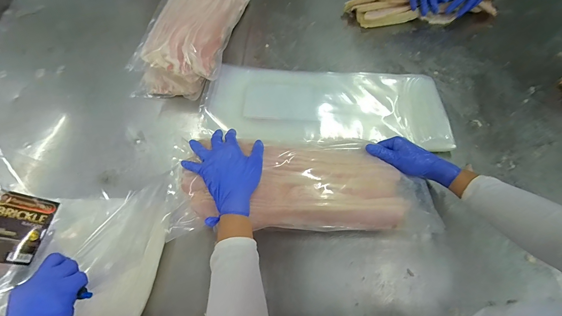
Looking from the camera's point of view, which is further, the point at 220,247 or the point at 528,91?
the point at 528,91

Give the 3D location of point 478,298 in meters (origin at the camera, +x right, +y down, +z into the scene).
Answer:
(0.315, 0.225, 0.434)

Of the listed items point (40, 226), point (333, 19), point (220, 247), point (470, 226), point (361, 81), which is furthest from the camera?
point (333, 19)

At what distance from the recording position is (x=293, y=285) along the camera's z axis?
459 mm

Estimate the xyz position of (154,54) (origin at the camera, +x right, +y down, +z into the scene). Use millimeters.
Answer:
(-284, -232, 610)

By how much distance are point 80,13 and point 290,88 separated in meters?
0.743

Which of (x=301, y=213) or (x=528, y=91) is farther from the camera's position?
(x=528, y=91)

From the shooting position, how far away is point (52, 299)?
12.70 inches

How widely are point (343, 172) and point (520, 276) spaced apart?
0.324 m

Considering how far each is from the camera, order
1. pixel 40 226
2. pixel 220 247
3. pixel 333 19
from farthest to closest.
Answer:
pixel 333 19
pixel 40 226
pixel 220 247

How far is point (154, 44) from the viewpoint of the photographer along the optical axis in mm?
623

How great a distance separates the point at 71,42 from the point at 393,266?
3.358 ft

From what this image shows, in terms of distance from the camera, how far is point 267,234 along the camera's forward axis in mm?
495

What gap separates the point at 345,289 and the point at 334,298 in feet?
0.080

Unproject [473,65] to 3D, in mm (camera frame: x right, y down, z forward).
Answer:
(450, -216, 634)

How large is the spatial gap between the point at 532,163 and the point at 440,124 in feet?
0.658

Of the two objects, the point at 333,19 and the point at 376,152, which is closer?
the point at 376,152

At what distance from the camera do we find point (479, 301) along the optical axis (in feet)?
1.417

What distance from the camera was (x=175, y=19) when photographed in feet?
2.127

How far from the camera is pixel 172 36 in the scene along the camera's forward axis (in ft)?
2.035

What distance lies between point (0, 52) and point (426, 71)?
115.8 cm

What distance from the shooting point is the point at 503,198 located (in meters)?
0.379

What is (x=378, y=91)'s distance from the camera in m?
0.600
